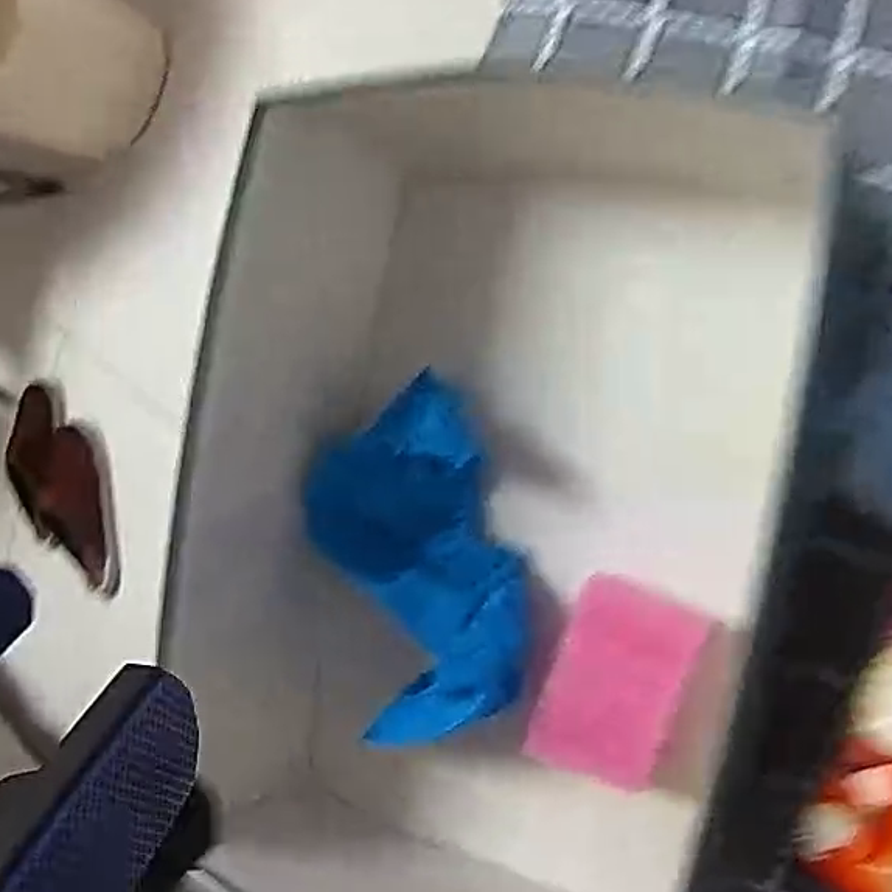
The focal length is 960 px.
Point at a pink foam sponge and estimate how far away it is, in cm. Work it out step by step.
Pixel: (608, 701)
Endpoints: (554, 657), (677, 709)
Apparent size = sqrt((677 - 554)^2 + (709 - 657)^2) = 134 px
True size ≈ 4.6 cm
Distance from the camera = focal length * true size / apparent size = 960 * 4.6 / 134 = 33.0 cm
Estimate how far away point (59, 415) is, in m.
1.363
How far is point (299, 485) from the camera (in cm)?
35.9
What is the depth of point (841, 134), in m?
0.230
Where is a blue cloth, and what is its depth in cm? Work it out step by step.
Pixel: (392, 499)
Endpoints: (379, 416), (465, 726)
Apparent size = sqrt((465 - 379)^2 + (726 - 416)^2) = 322 px
True size ≈ 11.7 cm
Distance from the camera = focal length * true size / apparent size = 960 * 11.7 / 322 = 34.9 cm
